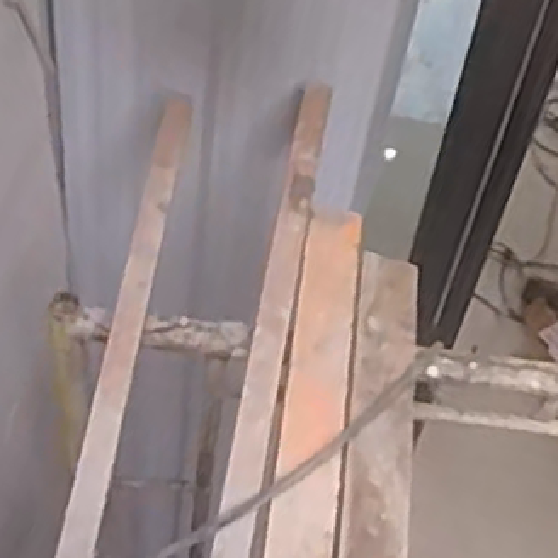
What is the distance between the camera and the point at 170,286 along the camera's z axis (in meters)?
1.750

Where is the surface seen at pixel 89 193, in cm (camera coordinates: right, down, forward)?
(-31.7, -14.4, 169.9)

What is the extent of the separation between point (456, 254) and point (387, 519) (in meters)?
0.796

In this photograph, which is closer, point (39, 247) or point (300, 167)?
point (300, 167)

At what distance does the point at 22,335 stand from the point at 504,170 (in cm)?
82.8

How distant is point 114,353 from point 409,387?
0.329m

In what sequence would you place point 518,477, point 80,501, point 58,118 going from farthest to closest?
1. point 518,477
2. point 58,118
3. point 80,501

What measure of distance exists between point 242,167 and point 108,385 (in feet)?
1.958

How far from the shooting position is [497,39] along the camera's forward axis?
4.870ft

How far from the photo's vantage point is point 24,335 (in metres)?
1.713

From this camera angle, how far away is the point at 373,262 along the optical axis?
1258 millimetres

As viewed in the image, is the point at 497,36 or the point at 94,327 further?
the point at 497,36

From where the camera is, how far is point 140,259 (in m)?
1.239

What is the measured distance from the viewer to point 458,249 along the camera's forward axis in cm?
175.4

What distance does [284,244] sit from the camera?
1.257m

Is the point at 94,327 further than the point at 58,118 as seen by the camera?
No

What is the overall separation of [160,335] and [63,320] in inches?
4.72

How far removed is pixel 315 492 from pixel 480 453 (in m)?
1.909

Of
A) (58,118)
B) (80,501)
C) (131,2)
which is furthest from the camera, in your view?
(58,118)

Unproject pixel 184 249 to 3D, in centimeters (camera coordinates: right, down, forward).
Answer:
(-16.0, -5.0, 172.5)

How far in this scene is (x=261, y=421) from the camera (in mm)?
1099

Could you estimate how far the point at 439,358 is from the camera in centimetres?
124.6

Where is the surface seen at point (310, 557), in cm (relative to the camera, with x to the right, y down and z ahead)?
(3.1, 27.7, 101.2)
